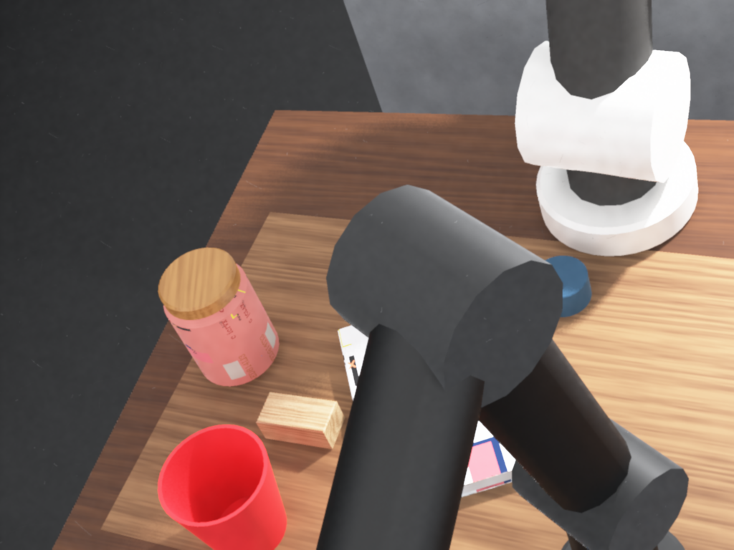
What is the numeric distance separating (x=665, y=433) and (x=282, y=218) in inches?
16.85

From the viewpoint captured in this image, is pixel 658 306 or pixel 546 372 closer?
pixel 546 372

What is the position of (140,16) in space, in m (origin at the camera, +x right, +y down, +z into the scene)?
(-0.545, -0.623, 2.879)

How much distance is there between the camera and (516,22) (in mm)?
1339

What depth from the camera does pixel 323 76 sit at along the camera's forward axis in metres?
2.535

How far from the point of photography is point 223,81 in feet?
8.593

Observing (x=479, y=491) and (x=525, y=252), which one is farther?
(x=479, y=491)

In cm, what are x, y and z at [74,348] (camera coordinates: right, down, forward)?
(-54.1, 13.6, 221.5)

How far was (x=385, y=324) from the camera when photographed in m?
0.488

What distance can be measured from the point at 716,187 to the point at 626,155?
0.466 ft

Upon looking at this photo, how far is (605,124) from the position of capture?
906 millimetres

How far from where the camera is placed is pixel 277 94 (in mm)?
2538

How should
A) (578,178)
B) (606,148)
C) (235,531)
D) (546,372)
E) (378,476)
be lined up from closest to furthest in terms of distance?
(378,476)
(546,372)
(235,531)
(606,148)
(578,178)

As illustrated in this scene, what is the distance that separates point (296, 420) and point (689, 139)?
1.404ft

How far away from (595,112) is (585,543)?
36.7cm

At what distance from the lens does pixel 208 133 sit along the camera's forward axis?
8.257 ft

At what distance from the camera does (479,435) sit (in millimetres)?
898

